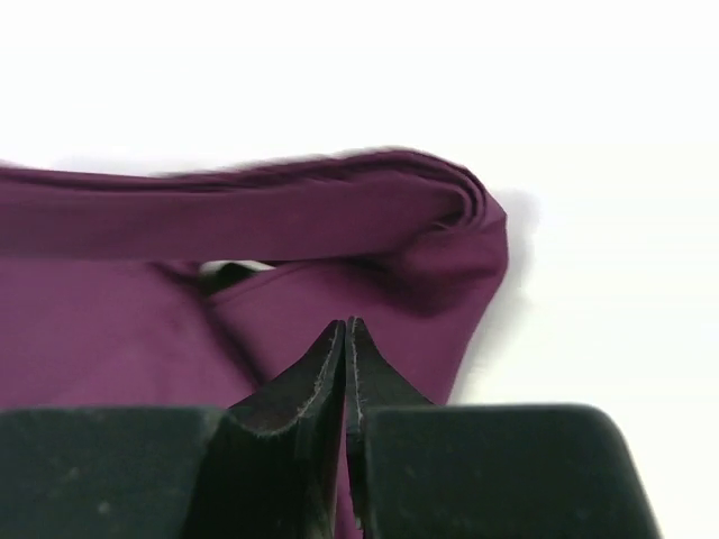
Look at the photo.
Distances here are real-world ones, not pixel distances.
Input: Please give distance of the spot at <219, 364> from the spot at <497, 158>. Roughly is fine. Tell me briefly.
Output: approx 21 centimetres
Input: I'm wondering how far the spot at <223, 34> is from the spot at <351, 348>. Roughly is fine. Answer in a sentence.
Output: It's about 28 centimetres.
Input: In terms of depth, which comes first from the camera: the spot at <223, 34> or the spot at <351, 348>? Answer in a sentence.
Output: It looks like the spot at <351, 348> is nearer.
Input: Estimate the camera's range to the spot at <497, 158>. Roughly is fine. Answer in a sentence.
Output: It's roughly 24 centimetres from the lens.
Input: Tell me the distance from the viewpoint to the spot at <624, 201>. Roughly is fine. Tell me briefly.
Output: Approximately 22 centimetres.
